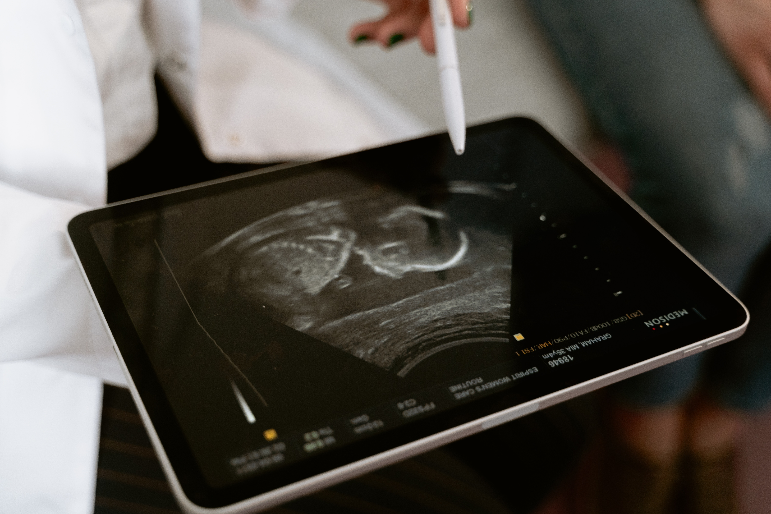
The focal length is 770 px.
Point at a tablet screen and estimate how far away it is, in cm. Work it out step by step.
Location: (390, 291)
Edge pixels: (136, 324), (686, 259)
Span in pixels = sqrt((686 - 136)^2 + (324 - 259)^2) = 554 px
Actual span ≈ 21.8 cm
Depth = focal length * actual span / span in pixels = 770 * 21.8 / 554 = 30.3 cm
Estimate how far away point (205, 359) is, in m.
0.273
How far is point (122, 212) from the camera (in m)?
0.313
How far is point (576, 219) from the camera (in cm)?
33.9
